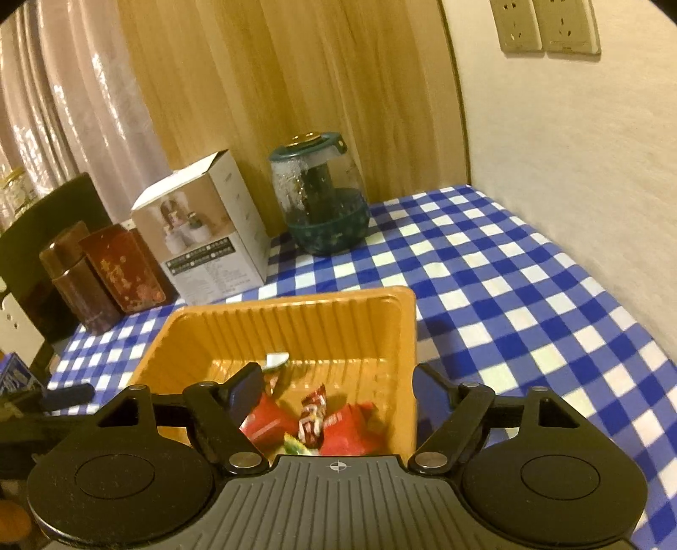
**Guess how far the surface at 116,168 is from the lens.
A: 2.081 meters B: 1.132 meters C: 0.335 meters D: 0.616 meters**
B: 1.132 meters

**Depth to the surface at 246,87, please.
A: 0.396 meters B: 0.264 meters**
A: 0.396 meters

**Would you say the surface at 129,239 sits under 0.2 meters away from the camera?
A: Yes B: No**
B: No

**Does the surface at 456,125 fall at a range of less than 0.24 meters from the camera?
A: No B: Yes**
A: No

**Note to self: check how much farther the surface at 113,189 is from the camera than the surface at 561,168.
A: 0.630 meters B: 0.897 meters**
B: 0.897 meters

